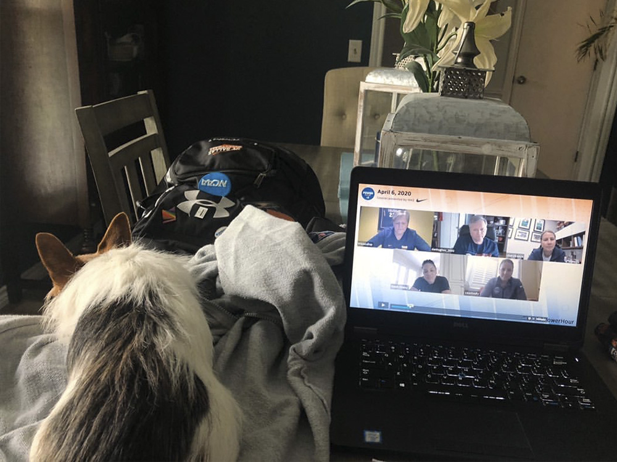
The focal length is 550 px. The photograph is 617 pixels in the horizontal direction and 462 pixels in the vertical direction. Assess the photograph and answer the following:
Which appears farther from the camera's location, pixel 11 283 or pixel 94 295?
pixel 11 283

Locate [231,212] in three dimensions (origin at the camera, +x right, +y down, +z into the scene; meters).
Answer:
(-0.17, -0.04, 1.22)

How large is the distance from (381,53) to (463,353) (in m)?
2.77

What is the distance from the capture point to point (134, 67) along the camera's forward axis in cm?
285

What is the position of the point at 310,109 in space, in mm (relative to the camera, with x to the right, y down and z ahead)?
(13, -739, 3363)

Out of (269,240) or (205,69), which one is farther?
(205,69)

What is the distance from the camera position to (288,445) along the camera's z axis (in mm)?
587

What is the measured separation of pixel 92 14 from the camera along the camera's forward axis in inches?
90.7

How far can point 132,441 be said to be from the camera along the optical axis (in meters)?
0.47

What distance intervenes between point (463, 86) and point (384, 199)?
29 centimetres

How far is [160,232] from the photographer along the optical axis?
1.18 metres

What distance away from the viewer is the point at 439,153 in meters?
1.02

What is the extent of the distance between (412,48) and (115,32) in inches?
75.4

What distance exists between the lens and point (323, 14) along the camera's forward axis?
317 cm

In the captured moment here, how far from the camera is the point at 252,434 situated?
590 millimetres

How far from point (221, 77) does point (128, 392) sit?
308cm

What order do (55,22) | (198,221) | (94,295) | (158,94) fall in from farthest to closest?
(158,94) > (55,22) > (198,221) > (94,295)

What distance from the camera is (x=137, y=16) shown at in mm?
2850

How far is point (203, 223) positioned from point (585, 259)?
2.42ft

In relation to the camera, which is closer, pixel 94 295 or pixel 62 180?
pixel 94 295

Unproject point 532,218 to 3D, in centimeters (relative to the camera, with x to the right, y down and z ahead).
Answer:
(32, -2, 79)

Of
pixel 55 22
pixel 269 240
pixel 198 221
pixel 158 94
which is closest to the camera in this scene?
pixel 269 240

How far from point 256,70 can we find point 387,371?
9.43 feet
